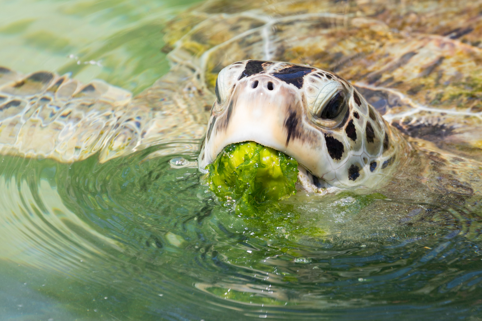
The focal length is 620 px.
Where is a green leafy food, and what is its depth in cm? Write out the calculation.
Location: (252, 175)
Edge pixels: (208, 174), (297, 175)
Span in the image = sqrt((297 - 208)^2 + (175 - 174)^2) = 89 px
Actual span: about 6.3 cm
Depth = focal length * actual span / span in the image = 620 * 6.3 / 89 = 43.9 cm
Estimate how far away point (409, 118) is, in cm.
56.7
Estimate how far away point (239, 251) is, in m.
0.428
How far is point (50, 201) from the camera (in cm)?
49.3
